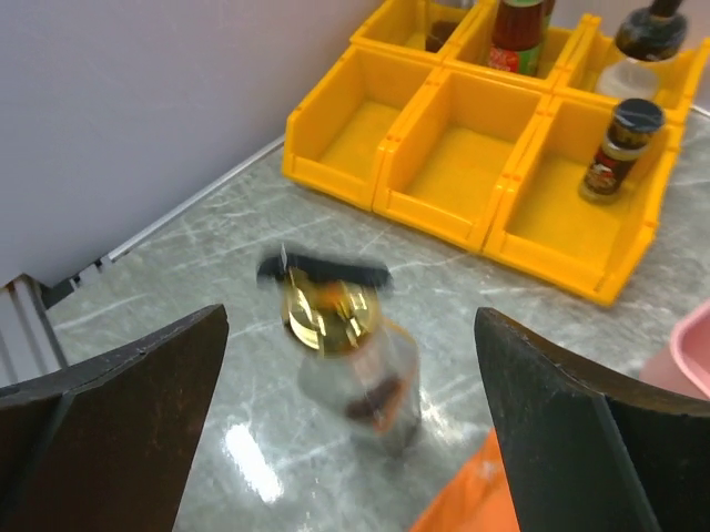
The surface at x=200, y=497 is how far from the camera? Tell me briefly. The depth of the surface at x=200, y=497 is 372 mm.
The surface at x=295, y=275 is how far from the camera? Tell me briefly. The depth of the surface at x=295, y=275 is 132 mm.
The surface at x=358, y=467 is how far from the camera? Tell me briefly. The depth of the surface at x=358, y=467 is 367 mm.
The surface at x=543, y=34 is how far from the camera? Tell me briefly. The depth of the surface at x=543, y=34 is 459 mm.
The surface at x=668, y=239 is how far from the camera? Tell me briefly. The depth of the surface at x=668, y=239 is 430 mm.
The surface at x=211, y=494 is how far from the camera? Tell me briefly. The depth of the surface at x=211, y=494 is 372 mm.
